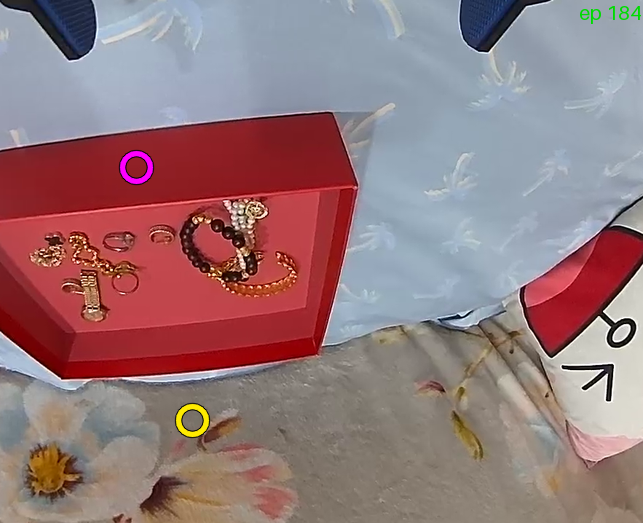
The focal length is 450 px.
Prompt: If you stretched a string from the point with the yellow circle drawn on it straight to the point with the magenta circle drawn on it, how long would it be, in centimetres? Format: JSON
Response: {"answer_cm": 37.0}

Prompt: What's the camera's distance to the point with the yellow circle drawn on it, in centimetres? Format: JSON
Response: {"answer_cm": 47.5}

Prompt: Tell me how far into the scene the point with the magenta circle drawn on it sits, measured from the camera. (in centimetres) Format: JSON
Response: {"answer_cm": 18.8}

